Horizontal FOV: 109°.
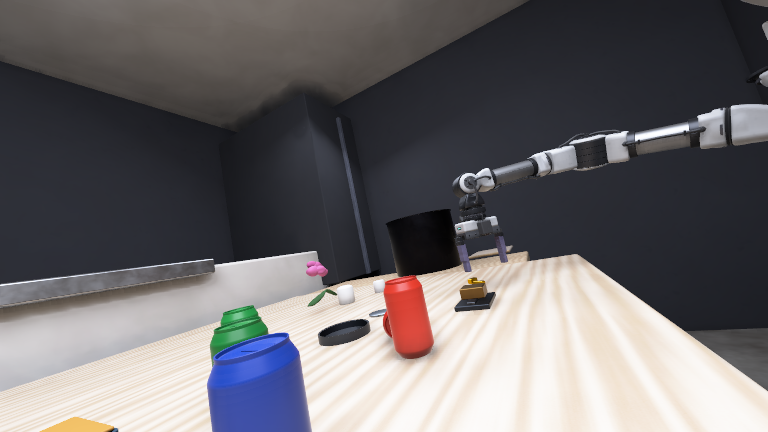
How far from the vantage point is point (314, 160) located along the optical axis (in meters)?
2.386

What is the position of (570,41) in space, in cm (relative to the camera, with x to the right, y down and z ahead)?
(145.6, -136.2, 215.6)

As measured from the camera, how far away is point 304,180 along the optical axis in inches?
95.96

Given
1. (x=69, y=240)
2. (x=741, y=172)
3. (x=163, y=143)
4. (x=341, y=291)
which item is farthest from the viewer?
(x=163, y=143)

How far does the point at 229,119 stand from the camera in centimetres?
307.0

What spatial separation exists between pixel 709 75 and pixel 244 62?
3347 mm

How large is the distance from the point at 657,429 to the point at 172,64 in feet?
9.985

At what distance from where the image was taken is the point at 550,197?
2.203m

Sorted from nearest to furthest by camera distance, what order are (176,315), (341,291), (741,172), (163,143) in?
(341,291) → (176,315) → (741,172) → (163,143)

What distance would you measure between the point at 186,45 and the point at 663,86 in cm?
340.5

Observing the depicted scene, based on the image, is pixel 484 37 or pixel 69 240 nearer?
pixel 69 240

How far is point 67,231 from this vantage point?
194.0 centimetres

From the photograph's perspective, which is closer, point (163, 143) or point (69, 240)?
point (69, 240)

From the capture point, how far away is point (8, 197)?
1.754 m

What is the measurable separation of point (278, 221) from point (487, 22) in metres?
2.596

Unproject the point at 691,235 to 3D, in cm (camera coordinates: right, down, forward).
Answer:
(203.1, 12.9, 182.4)

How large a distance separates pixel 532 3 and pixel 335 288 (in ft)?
9.116

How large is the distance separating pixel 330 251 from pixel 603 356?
2093 mm

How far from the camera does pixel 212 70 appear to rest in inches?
91.64

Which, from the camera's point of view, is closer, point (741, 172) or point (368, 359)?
point (368, 359)

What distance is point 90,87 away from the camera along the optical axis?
88.09 inches

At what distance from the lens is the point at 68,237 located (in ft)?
6.356

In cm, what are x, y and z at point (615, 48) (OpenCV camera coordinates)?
(169.7, -122.8, 202.5)
